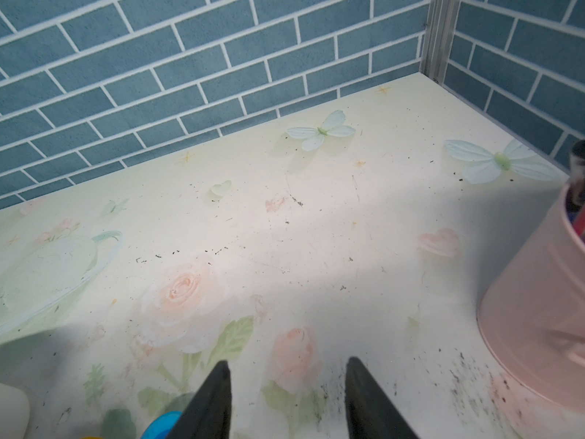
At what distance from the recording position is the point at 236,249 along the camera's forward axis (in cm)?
30.6

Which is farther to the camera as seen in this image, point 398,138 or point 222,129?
point 222,129

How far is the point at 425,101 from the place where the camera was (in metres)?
0.430

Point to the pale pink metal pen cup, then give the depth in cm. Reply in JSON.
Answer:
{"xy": [554, 323], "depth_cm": 13.6}

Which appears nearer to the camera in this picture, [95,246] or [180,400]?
[180,400]

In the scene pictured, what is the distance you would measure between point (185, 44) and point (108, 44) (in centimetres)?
11.8

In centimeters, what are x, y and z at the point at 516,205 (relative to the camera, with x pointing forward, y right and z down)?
(27.4, 23.7, -1.4)

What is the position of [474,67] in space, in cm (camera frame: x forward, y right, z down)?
(42.7, 29.8, -23.3)

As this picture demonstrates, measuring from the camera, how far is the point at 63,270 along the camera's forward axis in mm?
345

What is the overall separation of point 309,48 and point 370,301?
1.360 feet

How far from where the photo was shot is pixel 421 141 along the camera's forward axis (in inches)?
14.51

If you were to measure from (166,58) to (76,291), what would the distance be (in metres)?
0.364

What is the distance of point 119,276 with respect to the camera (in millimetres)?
317

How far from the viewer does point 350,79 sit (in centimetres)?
49.4

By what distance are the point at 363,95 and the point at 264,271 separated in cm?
37.7

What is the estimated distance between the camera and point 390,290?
239mm

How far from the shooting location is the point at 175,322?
0.847 ft

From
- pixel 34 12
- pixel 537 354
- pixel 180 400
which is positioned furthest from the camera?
pixel 34 12
